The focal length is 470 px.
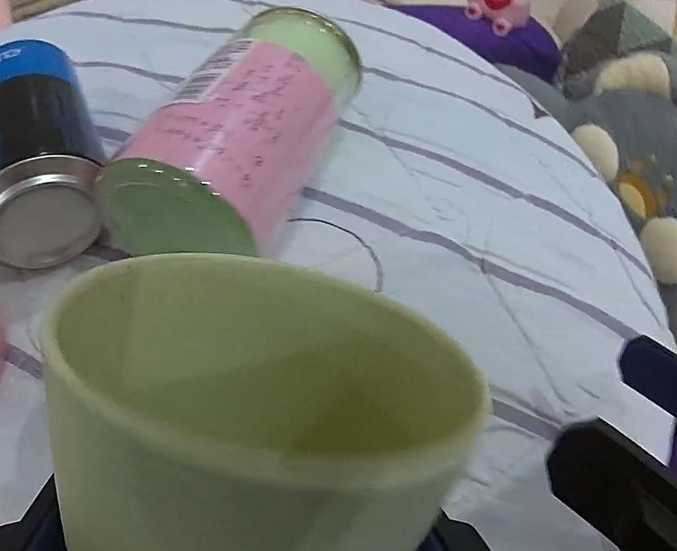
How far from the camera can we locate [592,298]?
0.219 m

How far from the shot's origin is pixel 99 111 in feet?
0.778

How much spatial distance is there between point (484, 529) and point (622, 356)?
0.080 meters

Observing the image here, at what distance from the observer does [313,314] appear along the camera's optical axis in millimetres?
109

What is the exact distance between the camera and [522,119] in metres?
0.297

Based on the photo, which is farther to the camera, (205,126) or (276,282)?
(205,126)

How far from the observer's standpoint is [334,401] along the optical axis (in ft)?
0.365

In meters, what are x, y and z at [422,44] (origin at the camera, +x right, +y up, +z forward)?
(0.073, 0.178, 0.331)

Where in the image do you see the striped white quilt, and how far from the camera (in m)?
[471, 233], 0.227 m

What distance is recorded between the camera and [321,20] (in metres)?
0.211

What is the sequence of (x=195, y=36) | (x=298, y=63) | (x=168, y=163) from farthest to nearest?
(x=195, y=36)
(x=298, y=63)
(x=168, y=163)

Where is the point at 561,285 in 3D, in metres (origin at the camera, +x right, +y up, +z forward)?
(0.113, -0.001, 0.220)

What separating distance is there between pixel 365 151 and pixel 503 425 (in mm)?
151

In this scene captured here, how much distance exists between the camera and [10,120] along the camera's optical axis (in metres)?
0.147

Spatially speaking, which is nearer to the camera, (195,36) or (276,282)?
(276,282)

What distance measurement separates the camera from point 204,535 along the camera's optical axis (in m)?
0.053

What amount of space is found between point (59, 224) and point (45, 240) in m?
0.010

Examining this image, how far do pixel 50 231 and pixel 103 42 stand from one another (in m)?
0.203

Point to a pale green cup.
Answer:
[242,462]
